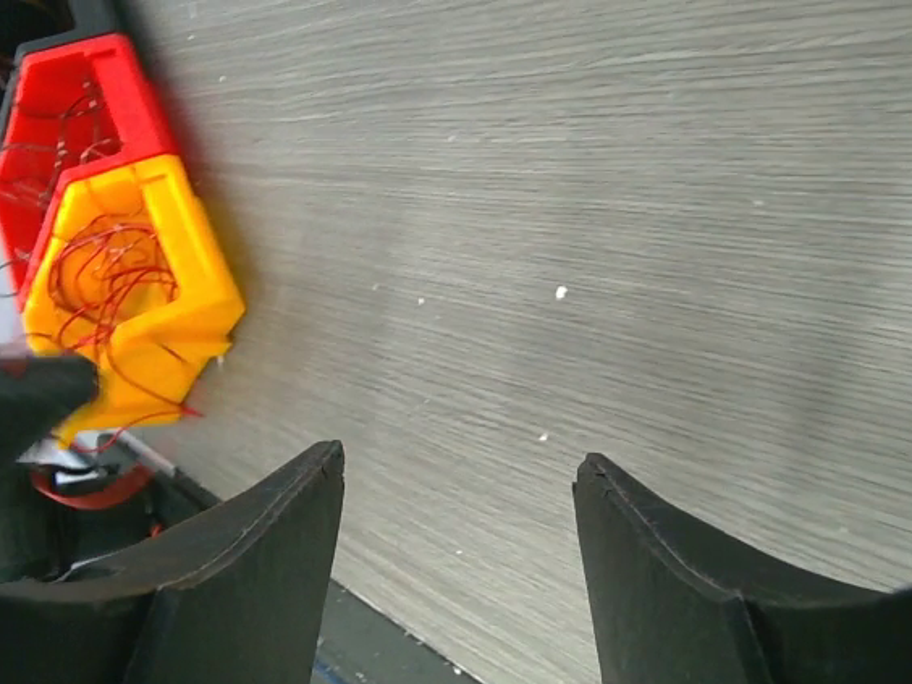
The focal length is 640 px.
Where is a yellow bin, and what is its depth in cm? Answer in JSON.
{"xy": [172, 327], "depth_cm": 38.1}
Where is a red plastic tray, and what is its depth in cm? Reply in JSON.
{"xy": [89, 81], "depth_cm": 45.5}
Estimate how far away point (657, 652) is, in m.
0.09
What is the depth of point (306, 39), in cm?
35.9
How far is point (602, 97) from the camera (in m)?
0.24
